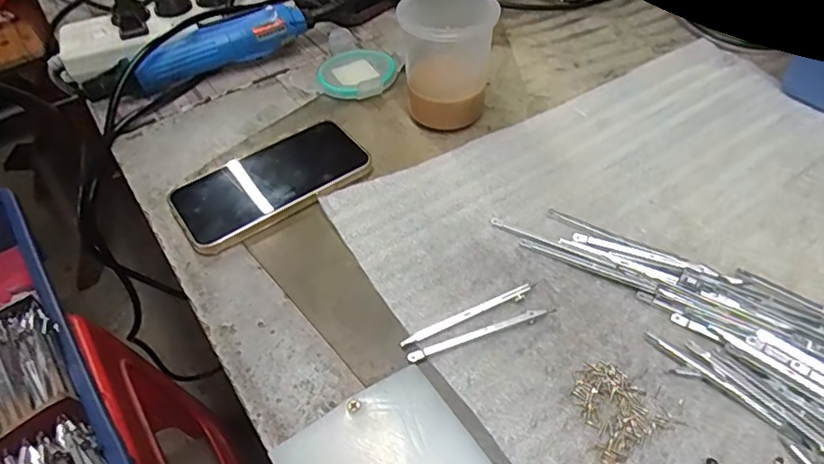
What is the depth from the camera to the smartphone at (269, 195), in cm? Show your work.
Opposite edges: (182, 229), (353, 140)
True size across the view ≈ 15.1 cm
Size in pixels = √((353 - 182)² + (229 - 140)²) = 193 px
Focal length ≈ 550 px
Depth = focal length · true size / size in pixels = 550 · 15.1 / 193 = 43.0 cm
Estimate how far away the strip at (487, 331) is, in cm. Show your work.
Opposite edges: (407, 360), (552, 309)
True size across the view ≈ 9.4 cm
Size in pixels = √((552 - 407)² + (360 - 309)²) = 154 px
Depth = focal length · true size / size in pixels = 550 · 9.4 / 154 = 33.6 cm
